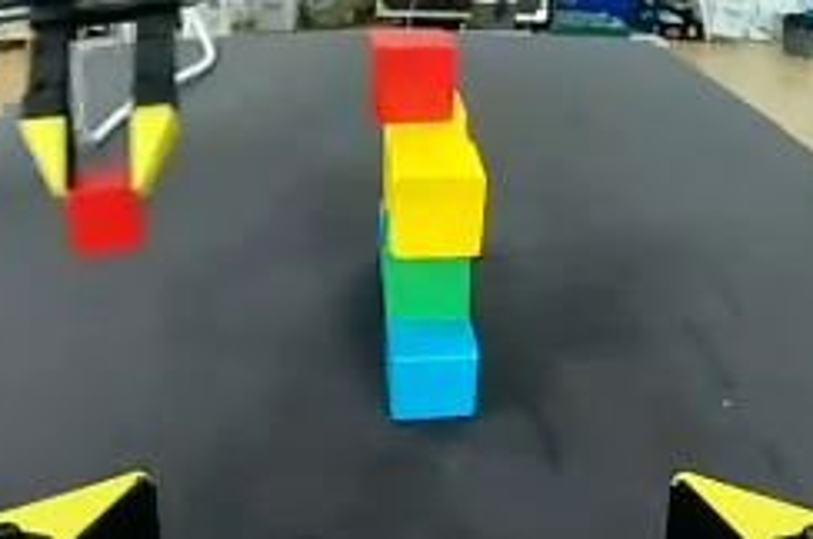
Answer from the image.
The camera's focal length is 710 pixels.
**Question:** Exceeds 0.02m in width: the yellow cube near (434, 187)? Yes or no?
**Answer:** yes

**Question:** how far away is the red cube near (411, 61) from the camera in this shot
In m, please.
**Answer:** Estimated at 0.249m.

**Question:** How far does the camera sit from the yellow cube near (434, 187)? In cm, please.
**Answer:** 22.1cm or so.

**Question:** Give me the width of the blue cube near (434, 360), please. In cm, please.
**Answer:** Best guess: 3.1cm.

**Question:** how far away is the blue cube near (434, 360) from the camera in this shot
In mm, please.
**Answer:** The depth is 237mm.

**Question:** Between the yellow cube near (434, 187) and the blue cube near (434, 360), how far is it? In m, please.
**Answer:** Roughly 0.060m.

